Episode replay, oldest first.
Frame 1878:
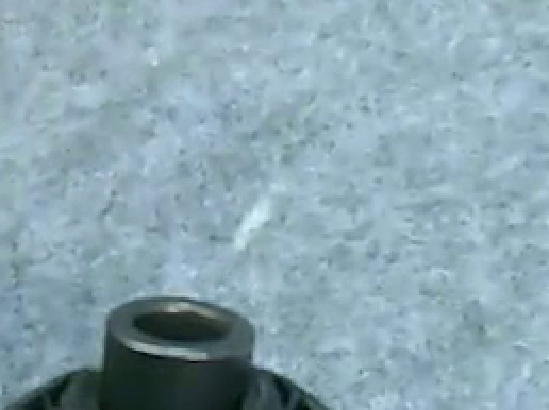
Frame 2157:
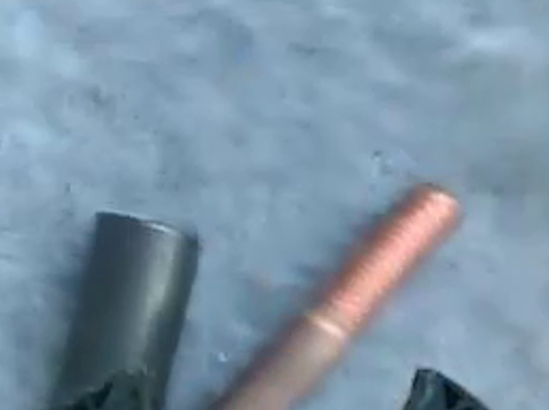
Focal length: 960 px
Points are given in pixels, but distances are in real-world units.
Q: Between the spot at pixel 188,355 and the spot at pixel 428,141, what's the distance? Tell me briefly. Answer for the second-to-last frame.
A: About 7.5cm, straight-line.
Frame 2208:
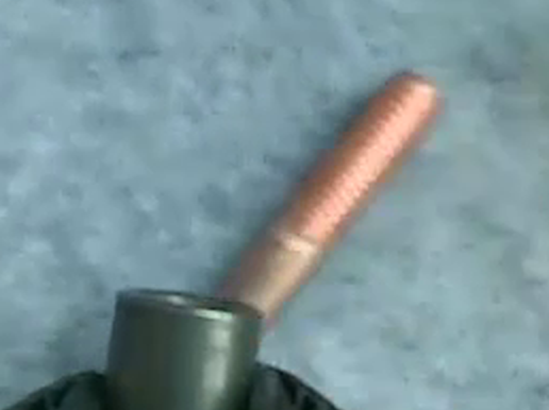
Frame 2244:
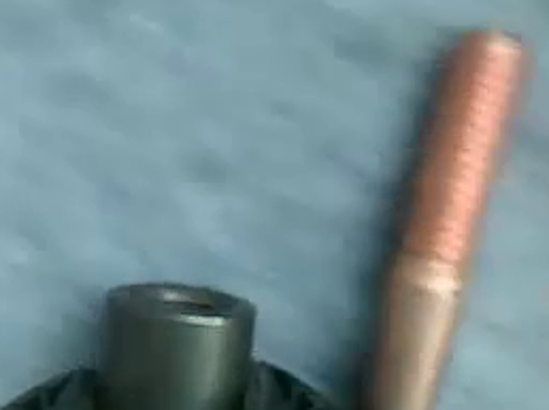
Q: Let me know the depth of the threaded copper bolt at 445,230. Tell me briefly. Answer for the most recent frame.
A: 11.0cm, roughly.
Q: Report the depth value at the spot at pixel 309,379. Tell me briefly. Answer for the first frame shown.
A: Estimated at 16.4cm.
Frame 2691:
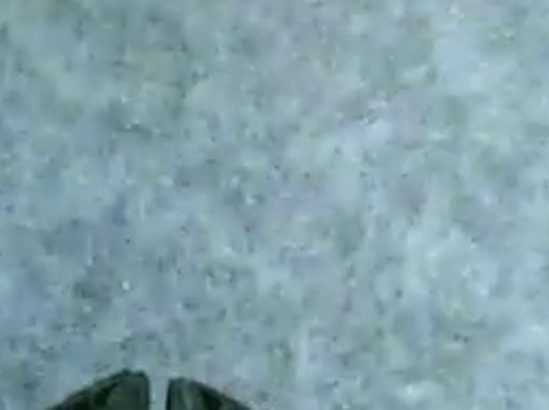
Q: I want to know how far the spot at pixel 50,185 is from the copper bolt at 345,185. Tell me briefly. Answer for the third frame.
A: Best guess: 4.3cm.
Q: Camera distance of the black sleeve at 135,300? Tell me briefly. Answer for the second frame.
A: Looks like 14.4cm.
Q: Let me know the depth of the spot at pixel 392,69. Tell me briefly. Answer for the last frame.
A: 14.9cm from the camera.
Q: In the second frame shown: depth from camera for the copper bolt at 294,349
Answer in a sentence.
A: I'd estimate 14.9cm.
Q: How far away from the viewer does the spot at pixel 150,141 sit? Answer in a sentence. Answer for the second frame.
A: It's about 16.2cm away.
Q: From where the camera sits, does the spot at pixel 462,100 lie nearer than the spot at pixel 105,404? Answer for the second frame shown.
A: No.
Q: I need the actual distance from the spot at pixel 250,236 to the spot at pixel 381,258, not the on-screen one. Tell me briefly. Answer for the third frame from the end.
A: 2.0cm
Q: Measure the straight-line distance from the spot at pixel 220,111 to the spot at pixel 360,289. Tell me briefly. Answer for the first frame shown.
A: Somewhere around 4.1cm.
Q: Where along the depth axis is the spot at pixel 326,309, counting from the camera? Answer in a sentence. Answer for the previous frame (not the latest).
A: I'd estimate 11.8cm.
